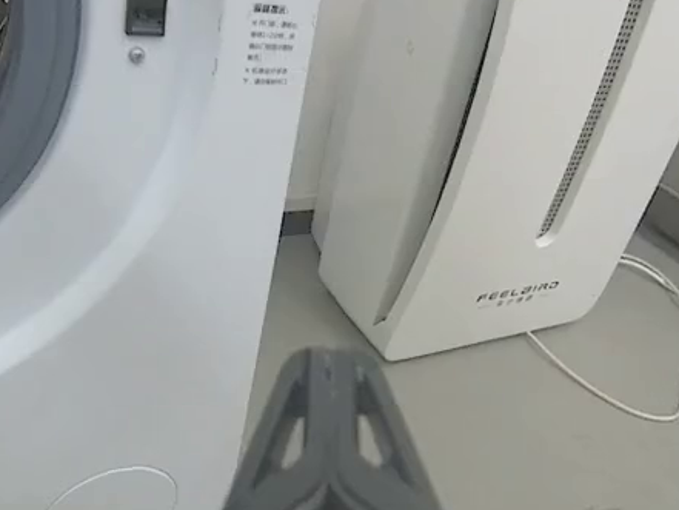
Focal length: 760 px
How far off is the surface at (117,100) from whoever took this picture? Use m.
0.433 meters

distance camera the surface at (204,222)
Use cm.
48.1 centimeters

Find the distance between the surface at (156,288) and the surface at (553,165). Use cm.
52.5 centimeters

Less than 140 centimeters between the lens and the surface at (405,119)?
Yes

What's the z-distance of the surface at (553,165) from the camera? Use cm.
85.5 centimeters

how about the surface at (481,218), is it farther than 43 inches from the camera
No

